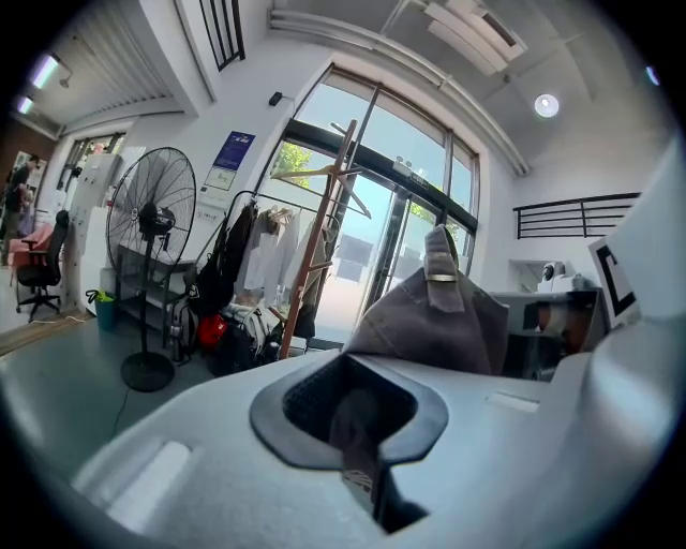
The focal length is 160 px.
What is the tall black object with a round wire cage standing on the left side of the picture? A pedestal fan
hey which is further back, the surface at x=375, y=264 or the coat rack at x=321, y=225 the surface at x=375, y=264
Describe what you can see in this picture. A fisheye view shows a bright, high-ceilinged room with tall glass doors and windows. A pale surface with a black-rimmed opening is in the foreground, with a dark grey-brown piece of fabric just behind it. Further back are clothes on a rail, a wooden stand, bags on the floor and, to the left, office chairs and a person.
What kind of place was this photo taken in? It was taken indoors, in a workshop or office-like room with white walls and a grey-green floor.
